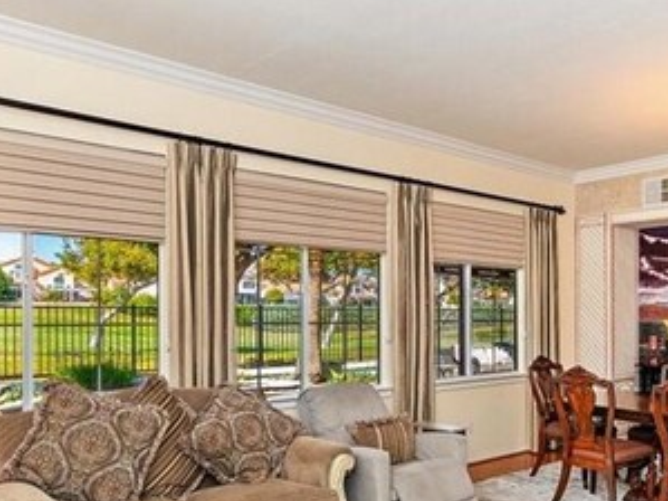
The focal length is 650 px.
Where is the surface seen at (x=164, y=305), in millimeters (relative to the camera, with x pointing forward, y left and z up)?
(4193, 1007, -355)

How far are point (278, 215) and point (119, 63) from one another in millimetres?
1292

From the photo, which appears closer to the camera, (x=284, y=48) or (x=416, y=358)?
(x=284, y=48)

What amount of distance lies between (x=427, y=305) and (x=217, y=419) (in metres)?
2.26

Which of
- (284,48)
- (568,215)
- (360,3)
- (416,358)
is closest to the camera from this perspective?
(360,3)

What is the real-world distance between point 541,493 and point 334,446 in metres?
2.09

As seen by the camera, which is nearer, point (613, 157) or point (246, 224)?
point (246, 224)

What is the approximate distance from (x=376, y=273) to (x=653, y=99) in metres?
2.44

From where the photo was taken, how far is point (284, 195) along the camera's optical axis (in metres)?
4.72

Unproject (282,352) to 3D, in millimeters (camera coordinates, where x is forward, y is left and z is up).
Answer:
(4791, 349, -752)

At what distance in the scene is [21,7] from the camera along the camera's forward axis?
3.63 meters

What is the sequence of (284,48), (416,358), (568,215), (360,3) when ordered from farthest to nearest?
(568,215) > (416,358) > (284,48) > (360,3)

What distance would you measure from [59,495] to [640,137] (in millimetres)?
4840

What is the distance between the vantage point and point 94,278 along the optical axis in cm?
411

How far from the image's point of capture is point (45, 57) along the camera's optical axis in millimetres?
3952

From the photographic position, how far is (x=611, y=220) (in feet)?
20.5

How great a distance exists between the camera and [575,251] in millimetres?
6594

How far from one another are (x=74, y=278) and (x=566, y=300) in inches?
182

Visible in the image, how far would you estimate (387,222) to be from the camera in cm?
526

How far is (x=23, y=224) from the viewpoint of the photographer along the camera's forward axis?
380cm

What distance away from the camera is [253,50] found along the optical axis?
400cm

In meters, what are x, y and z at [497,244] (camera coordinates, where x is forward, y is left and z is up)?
(5.98, -1.54, 0.04)
